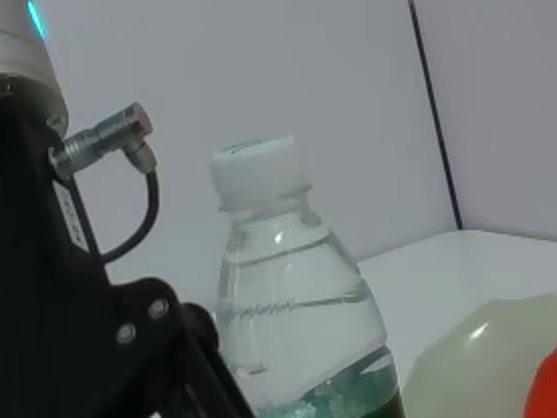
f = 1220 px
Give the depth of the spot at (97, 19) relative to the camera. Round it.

The estimated depth of the spot at (97, 19) from the camera is 0.90 m.

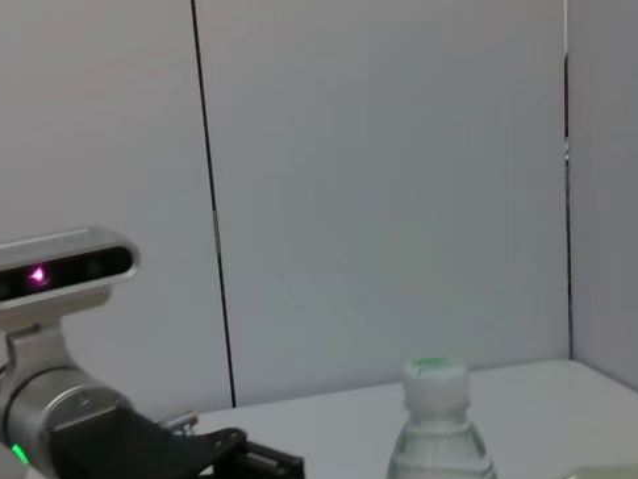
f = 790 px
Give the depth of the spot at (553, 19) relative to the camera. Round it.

The estimated depth of the spot at (553, 19) from the camera is 0.88 m.

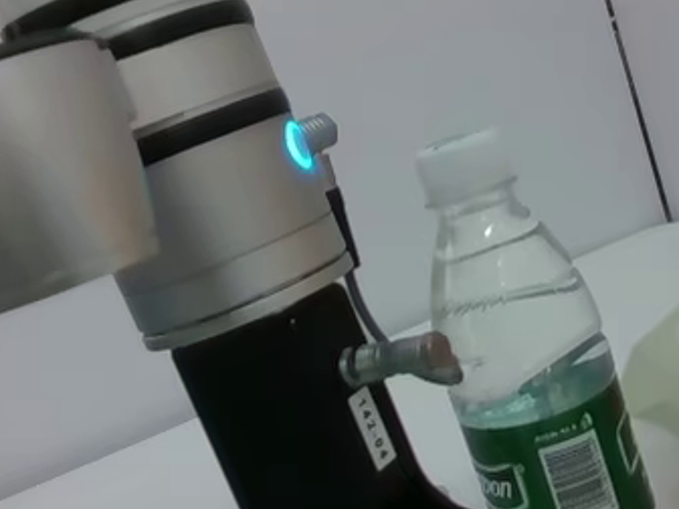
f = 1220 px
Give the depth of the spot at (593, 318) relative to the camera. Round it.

The estimated depth of the spot at (593, 318) from the camera is 0.42 m.

